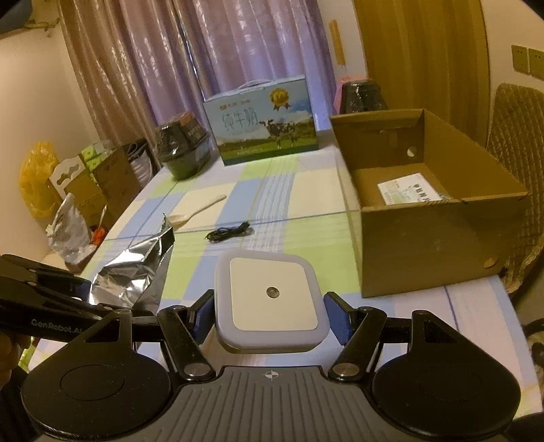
From the lens, the spot at (136,229) is about 22.3 in away.
The spot at (303,282) appears at a camera distance of 5.4 in.
In this image, the depth of the spot at (140,86) is roughly 53.5 in.
The spot at (370,274) is at a depth of 10.3 in.
Measured from the camera, the spot at (232,157) is 27.1 in away.
The distance separating the spot at (232,157) and the spot at (303,282) is roughly 24.2 in.
Measured from the camera, the spot at (192,145) is 26.3 in away.
